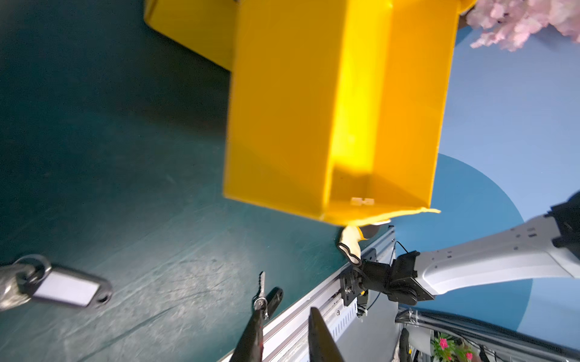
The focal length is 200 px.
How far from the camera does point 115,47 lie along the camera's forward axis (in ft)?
0.544

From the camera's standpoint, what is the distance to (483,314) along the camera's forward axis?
1.996 feet

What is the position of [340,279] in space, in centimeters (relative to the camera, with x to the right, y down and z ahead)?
(11.3, 17.1, 42.7)

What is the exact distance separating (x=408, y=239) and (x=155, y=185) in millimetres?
788

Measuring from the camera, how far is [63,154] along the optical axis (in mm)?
144

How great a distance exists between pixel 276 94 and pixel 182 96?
6.97 inches

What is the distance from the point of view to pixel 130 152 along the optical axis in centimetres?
17.2

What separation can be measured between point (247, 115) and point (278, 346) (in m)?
0.318

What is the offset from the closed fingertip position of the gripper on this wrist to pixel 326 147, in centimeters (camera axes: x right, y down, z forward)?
(1.1, -6.2, -3.7)

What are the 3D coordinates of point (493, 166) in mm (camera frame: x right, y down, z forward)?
(569, -68, 558)

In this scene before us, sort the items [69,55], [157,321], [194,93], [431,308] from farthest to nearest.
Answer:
[431,308] > [194,93] > [157,321] > [69,55]

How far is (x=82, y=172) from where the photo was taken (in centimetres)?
15.0

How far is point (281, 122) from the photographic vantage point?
69mm

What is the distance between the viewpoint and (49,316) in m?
0.137

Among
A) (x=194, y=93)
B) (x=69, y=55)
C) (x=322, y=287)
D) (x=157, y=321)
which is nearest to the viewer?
(x=69, y=55)

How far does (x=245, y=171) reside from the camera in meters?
0.081

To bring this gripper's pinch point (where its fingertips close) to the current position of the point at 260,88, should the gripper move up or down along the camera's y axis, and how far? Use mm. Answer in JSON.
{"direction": "up", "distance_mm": 87}

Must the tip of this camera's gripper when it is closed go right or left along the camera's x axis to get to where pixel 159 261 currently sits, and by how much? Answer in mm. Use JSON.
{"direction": "left", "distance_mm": 116}

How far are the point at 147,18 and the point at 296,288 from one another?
0.347 m

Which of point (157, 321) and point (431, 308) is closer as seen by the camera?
point (157, 321)

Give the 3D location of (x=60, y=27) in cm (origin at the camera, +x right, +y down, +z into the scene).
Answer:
(-16.1, -11.0, 14.4)

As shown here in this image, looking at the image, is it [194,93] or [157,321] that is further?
[194,93]

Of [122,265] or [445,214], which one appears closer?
[122,265]

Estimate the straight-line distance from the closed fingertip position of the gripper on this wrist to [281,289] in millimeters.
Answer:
215

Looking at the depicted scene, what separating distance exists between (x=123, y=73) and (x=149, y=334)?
211 mm

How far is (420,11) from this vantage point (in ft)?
0.598

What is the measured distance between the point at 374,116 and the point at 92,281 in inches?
10.86
